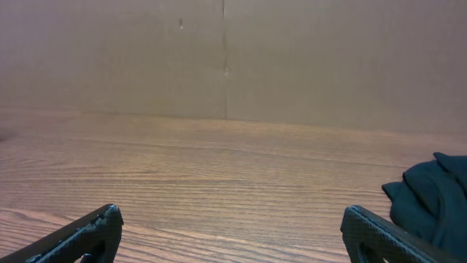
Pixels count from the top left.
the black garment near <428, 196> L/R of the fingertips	right
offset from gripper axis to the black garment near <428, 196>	right 0.28 meters; down 0.15 meters
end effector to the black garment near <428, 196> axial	0.19 meters
